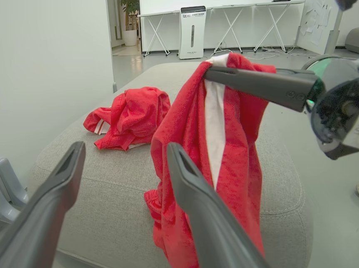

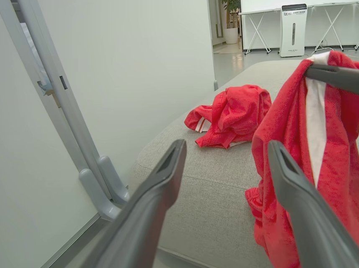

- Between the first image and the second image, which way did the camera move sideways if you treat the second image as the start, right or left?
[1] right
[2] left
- 1
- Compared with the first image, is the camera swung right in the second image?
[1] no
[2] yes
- 1
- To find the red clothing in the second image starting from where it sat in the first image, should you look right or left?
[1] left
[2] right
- 2
